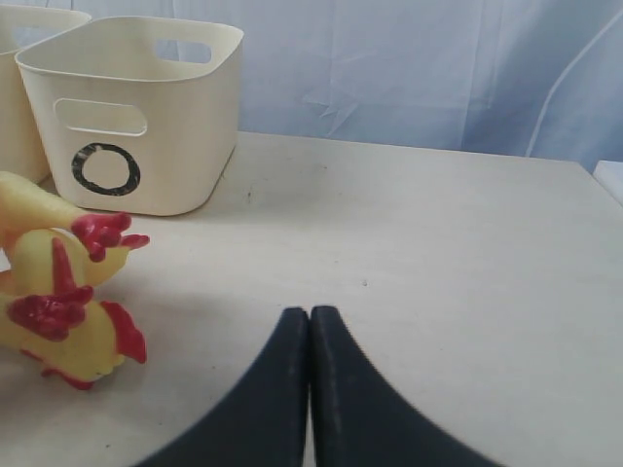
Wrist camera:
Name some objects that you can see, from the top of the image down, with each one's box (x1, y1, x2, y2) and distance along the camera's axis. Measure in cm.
1. beige plastic basket: [16, 17, 243, 216]; 44.1 cm
2. yellow rubber chicken: [0, 172, 149, 389]; 28.2 cm

